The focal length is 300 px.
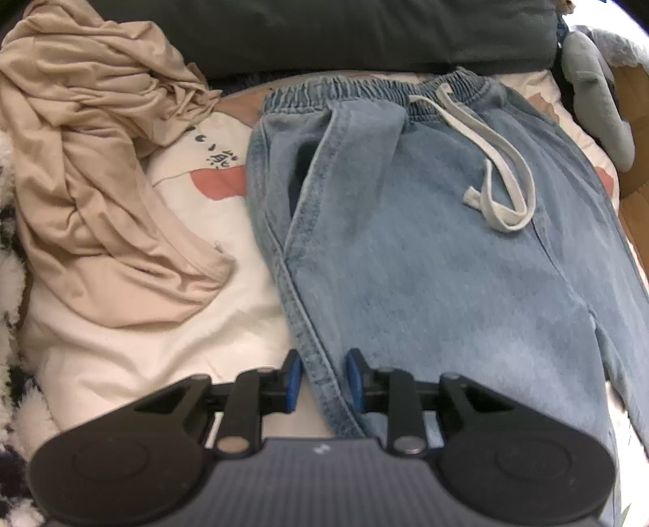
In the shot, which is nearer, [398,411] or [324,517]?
[324,517]

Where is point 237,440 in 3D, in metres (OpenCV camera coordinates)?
(-0.019, 0.038, 0.058)

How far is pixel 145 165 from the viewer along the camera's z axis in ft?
0.599

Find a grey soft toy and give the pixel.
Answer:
(596, 97)

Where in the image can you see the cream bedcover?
(134, 344)

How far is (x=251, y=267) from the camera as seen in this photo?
0.159 meters

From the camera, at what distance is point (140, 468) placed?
0.042 metres

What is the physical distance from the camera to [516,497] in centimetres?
3.4

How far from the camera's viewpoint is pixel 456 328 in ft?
0.507

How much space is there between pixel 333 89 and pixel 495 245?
0.165 meters

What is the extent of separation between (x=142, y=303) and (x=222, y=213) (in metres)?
0.071

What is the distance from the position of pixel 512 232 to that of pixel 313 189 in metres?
0.158

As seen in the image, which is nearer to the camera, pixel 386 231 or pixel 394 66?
pixel 386 231

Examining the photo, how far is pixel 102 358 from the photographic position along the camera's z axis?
0.424 ft

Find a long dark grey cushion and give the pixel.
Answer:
(324, 32)

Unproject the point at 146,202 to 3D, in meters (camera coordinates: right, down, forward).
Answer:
(-0.102, -0.041, 0.151)

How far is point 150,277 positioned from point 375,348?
0.121 meters

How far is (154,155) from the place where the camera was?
18.6 centimetres

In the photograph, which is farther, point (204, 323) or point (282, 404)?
point (204, 323)

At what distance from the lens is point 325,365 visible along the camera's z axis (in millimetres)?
122
